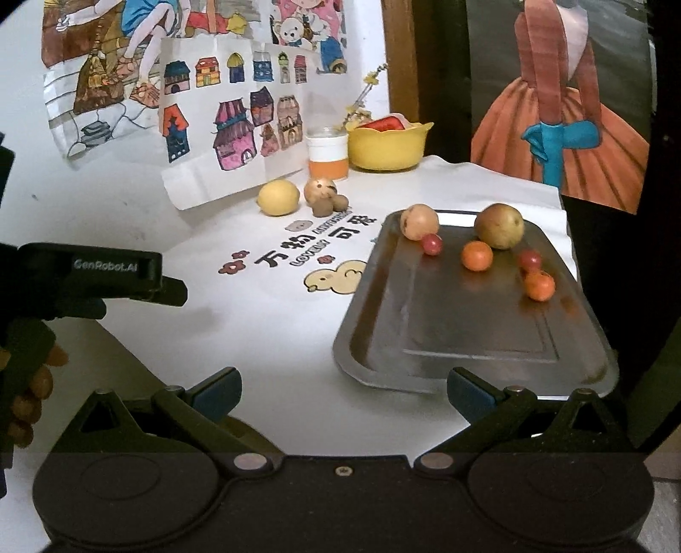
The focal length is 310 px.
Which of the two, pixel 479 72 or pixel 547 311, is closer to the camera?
pixel 547 311

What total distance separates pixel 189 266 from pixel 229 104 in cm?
26.0

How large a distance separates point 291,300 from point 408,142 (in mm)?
473

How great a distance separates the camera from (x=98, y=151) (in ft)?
0.896

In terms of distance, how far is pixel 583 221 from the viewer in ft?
2.603

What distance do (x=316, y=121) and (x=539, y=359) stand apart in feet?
2.007

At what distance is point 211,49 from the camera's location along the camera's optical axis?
13.34 inches

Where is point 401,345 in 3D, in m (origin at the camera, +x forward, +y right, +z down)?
(0.231, 0.043, 0.038)

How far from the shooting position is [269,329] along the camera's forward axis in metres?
0.257

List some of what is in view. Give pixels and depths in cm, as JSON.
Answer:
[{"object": "metal tray", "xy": [369, 336], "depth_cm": 23.8}, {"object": "yellow bowl", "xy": [386, 146], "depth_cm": 58.8}]

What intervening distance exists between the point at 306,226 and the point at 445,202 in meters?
0.229

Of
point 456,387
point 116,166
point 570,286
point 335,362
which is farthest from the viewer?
point 116,166

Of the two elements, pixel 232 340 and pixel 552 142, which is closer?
pixel 232 340

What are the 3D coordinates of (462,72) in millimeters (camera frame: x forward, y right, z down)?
(741, 359, -665)

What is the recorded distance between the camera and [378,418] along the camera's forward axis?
180 mm

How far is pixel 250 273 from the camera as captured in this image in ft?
1.101

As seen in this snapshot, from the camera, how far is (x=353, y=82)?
67.2 cm

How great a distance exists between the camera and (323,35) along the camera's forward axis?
0.526m
